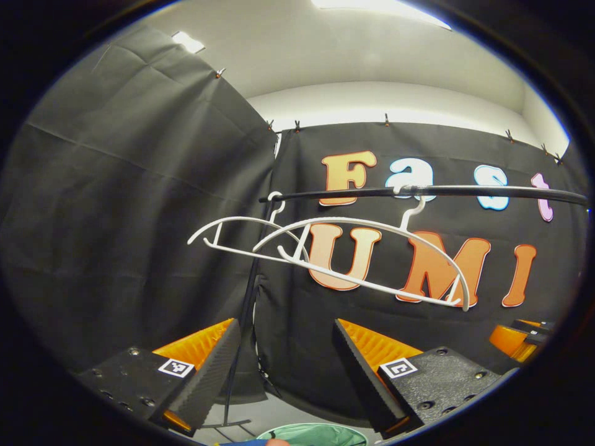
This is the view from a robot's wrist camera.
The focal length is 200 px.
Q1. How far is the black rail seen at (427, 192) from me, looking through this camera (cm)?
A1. 24.7 centimetres.

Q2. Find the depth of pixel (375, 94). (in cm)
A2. 145.4 centimetres.

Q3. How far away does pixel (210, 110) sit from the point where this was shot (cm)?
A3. 64.6 centimetres.

